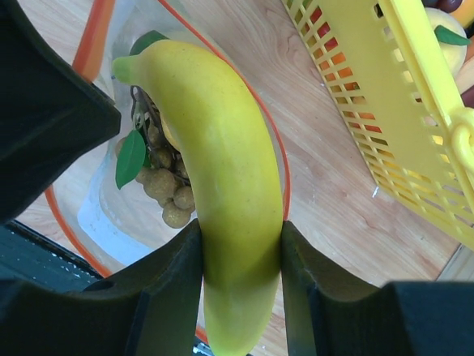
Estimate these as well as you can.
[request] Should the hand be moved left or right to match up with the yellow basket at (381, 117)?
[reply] Right
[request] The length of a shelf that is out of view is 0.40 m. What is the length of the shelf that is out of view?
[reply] 0.40 m
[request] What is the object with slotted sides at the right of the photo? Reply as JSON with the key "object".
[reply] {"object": "yellow basket"}
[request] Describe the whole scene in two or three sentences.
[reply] A dark gripper is over a yellow banana, which lies across an open bag or container with an orange rim that also holds small brown round items and green leaves. To the right, a yellow basket with a slotted side holds more fruit. Everything rests on a light wood-grain surface.
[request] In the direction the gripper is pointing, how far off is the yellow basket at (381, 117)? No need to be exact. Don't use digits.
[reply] Fifteen centimetres
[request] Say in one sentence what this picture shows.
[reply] It shows a close view of a dark gripper at a yellow banana, with other fruit-like items and a basket on a wood-grain surface.
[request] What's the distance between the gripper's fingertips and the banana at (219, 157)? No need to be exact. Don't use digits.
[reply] Five centimetres
